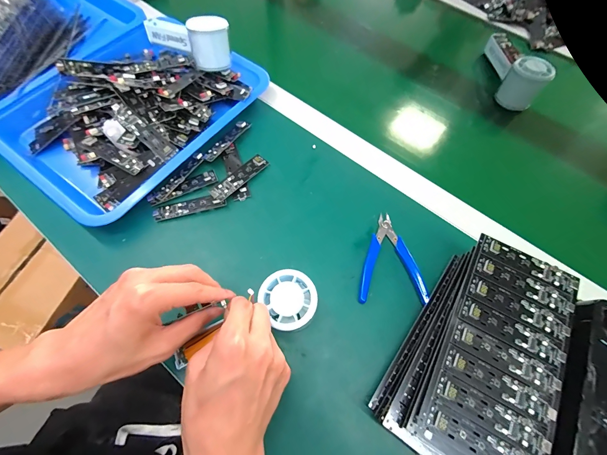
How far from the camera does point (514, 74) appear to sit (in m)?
0.46

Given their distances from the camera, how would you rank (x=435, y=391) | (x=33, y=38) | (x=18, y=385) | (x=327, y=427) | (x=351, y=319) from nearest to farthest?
(x=18, y=385)
(x=435, y=391)
(x=327, y=427)
(x=351, y=319)
(x=33, y=38)

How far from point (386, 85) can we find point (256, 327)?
1361 mm

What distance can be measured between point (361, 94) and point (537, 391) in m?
1.38

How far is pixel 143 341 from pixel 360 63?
1.39 m

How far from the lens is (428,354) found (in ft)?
0.91

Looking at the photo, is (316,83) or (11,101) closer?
(11,101)

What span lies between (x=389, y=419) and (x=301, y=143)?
0.35 m

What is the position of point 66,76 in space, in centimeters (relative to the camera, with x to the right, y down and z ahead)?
(-33.6, -21.5, 41.5)

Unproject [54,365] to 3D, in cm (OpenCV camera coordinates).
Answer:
(-17.5, 9.8, 20.6)

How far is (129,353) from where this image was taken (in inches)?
8.48

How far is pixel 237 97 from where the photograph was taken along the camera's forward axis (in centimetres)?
44.1

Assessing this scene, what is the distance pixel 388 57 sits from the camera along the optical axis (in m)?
1.20

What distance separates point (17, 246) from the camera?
571 mm

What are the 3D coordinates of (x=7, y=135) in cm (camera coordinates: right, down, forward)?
(-41.7, -12.9, 41.2)

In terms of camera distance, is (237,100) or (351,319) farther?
(237,100)

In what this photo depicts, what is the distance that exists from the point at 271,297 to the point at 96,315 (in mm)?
140

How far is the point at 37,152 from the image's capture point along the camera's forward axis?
41.4 centimetres

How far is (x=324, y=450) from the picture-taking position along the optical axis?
0.28 meters

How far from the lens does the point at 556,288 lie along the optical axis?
0.951 ft

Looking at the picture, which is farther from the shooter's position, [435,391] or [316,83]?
[316,83]

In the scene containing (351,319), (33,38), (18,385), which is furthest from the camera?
(33,38)

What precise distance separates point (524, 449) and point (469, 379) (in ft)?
0.20
